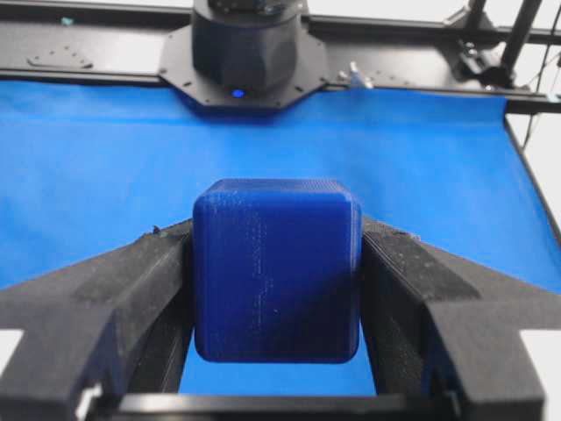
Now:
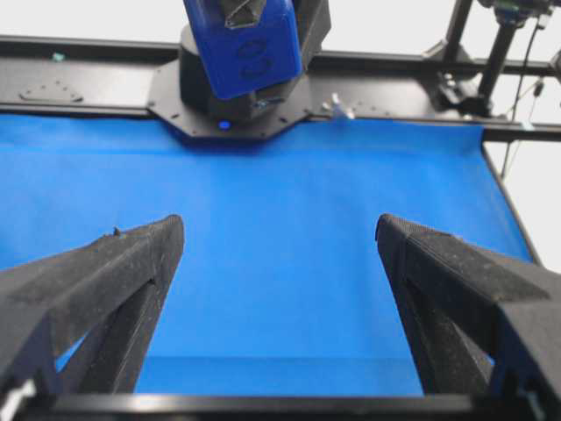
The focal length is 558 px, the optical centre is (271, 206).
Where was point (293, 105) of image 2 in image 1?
[309, 74]
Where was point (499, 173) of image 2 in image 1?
[521, 145]
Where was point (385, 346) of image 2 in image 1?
hidden
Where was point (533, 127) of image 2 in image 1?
[556, 99]
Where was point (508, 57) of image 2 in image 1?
[535, 25]
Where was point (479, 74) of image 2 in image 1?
[503, 43]
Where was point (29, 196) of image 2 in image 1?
[38, 166]
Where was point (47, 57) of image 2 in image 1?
[55, 21]
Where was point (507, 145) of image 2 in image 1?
[530, 117]
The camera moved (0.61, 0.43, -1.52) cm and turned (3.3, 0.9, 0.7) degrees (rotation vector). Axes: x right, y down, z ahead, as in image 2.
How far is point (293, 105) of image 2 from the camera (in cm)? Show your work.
Match in image 1: (309, 74)
Lens distortion: small
Corrected for the turn = (309, 74) rotated by (-3.3, -0.9, -0.7) degrees = (298, 107)
Parallax in x = 298 − 293 = 5 px, too small to triangulate
Depth by eye ≈ 69.0 cm
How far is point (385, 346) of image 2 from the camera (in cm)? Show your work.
Match in image 1: hidden, so can't triangulate
Depth by eye ≈ 47.4 cm
